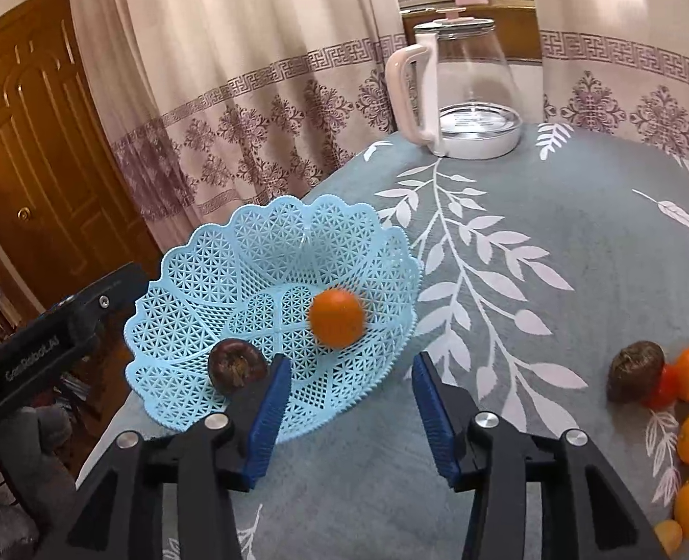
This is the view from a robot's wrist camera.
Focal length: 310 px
1. Is the distance from the camera to the spot at pixel column 206, row 72 smaller than the distance from the camera to the spot at pixel column 326, row 219?
A. No
B. Yes
A.
2. Please report how much more distance separates the camera from the basket at column 191, row 260 than from the spot at pixel column 622, row 280.
A. 8.0 cm
B. 15.5 cm
A.
3. Compare the depth of the spot at pixel column 191, row 314 and the spot at pixel column 217, row 216. Which is farther?
A. the spot at pixel column 191, row 314
B. the spot at pixel column 217, row 216
B.
4. Which is the more distant of the spot at pixel column 325, row 58 and the spot at pixel column 449, row 246?
A. the spot at pixel column 449, row 246
B. the spot at pixel column 325, row 58
B.
